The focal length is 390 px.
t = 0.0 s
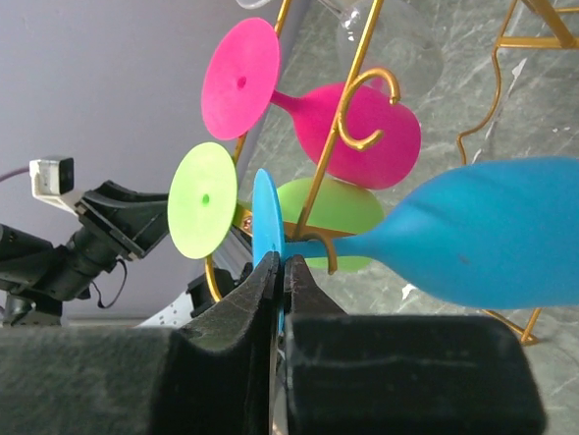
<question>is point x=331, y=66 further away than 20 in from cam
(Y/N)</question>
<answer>Y</answer>
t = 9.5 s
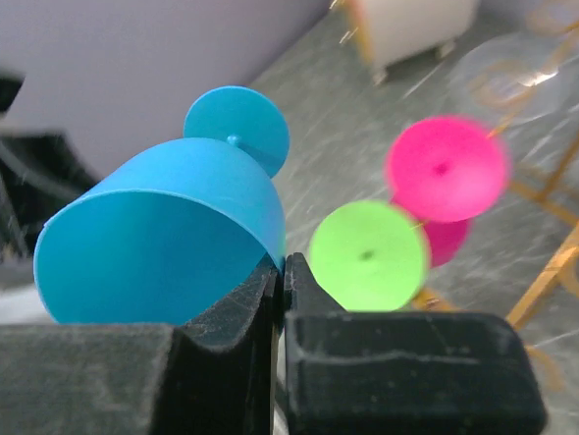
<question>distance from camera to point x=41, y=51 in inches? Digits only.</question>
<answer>22.6</answer>
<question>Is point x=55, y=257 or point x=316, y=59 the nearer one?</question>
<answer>point x=55, y=257</answer>
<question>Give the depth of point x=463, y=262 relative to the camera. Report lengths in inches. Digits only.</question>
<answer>21.5</answer>
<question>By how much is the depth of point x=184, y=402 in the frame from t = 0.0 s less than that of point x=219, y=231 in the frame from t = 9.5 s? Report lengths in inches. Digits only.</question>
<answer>6.0</answer>
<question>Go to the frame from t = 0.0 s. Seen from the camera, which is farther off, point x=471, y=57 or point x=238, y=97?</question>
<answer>point x=471, y=57</answer>
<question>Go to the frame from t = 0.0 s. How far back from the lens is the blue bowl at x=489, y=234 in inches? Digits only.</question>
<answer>6.8</answer>
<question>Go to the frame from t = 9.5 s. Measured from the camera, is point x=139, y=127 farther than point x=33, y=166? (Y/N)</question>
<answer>Y</answer>
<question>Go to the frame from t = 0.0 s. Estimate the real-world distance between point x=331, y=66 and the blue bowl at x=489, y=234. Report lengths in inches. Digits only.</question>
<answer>24.0</answer>
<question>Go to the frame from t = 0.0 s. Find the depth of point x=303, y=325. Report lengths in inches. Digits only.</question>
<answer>1.5</answer>
